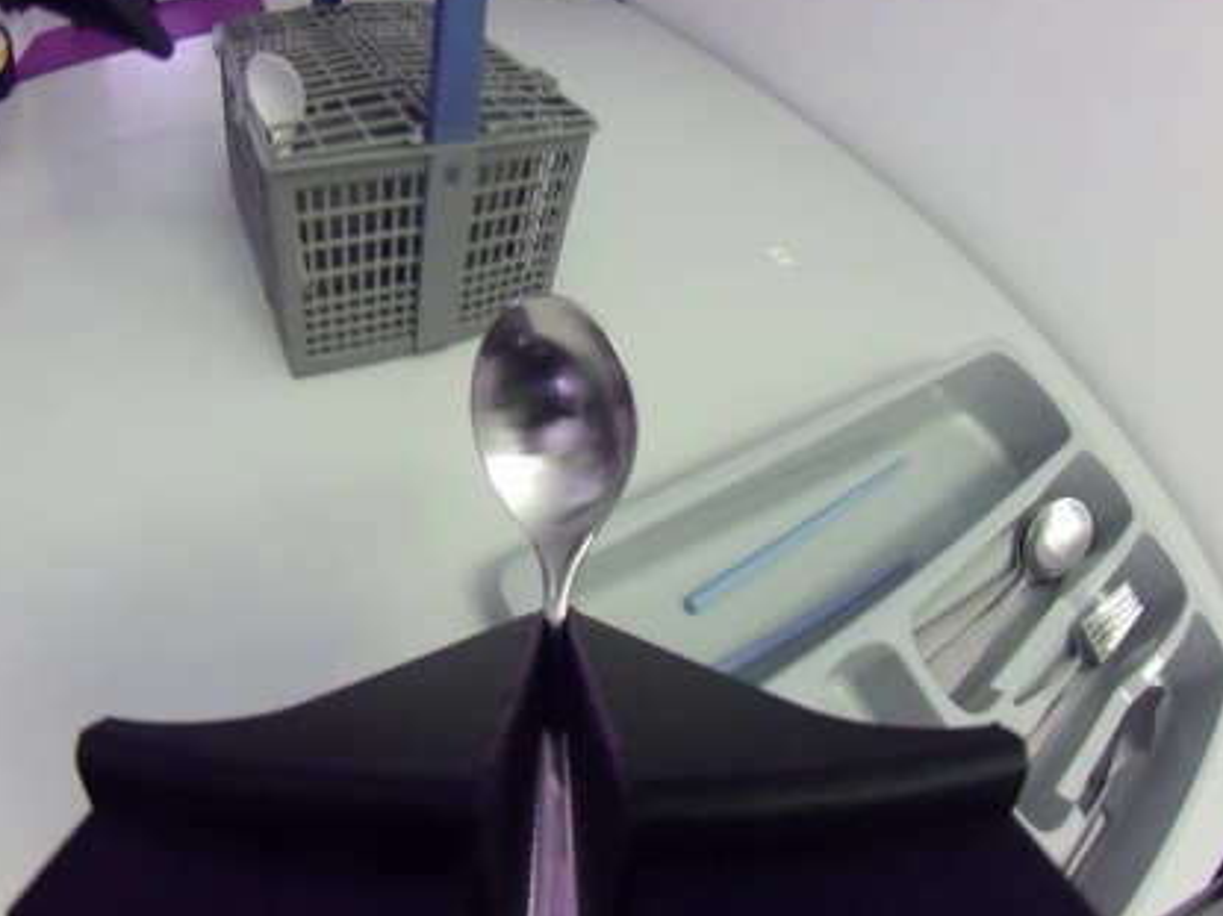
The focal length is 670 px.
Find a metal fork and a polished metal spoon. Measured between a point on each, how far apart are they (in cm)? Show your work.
Metal fork: pixel (1106, 619), depth ≈ 28.9 cm
Polished metal spoon: pixel (552, 431), depth ≈ 10.4 cm
Difference across the image ≈ 33.7 cm
Depth difference = 28.9 − 10.4 = 18.5 cm
Distance = √(difference across the image² + depth difference²) = √(33.7² + 18.5²) = 38.4 cm
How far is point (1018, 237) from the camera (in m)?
0.518
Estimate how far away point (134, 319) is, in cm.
31.1
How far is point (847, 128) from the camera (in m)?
0.656
